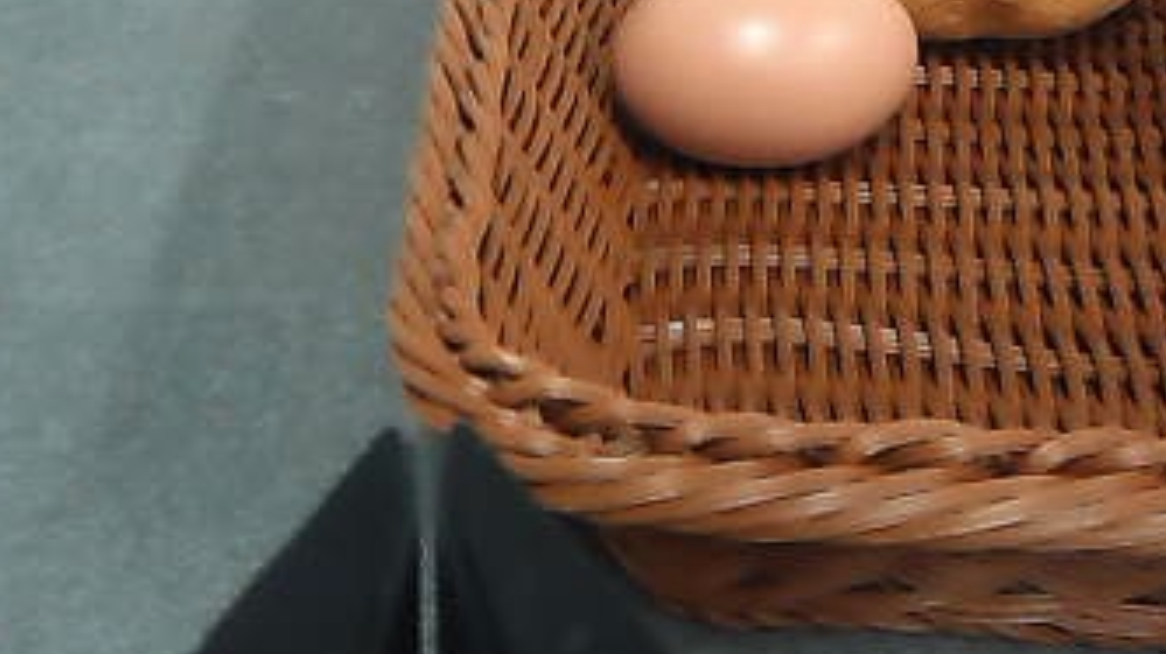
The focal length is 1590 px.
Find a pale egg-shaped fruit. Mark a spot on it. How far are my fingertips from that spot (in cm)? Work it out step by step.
Where the fingertips would meet: at (441, 474), depth ≈ 12.3 cm
Pale egg-shaped fruit: at (765, 57), depth ≈ 30.0 cm
Forward = object depth - fingertip depth = 30.0 - 12.3 = 17.7 cm
Right of the fingertips ≈ 6.2 cm
Down from the fingertips ≈ -3.6 cm
Straight-line distance = √(forward² + right² + down²) = √(17.7² + 6.2² + (-3.6)²) = 19.1 cm
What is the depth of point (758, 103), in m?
0.30
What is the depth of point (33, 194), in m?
0.35
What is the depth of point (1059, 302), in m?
0.29
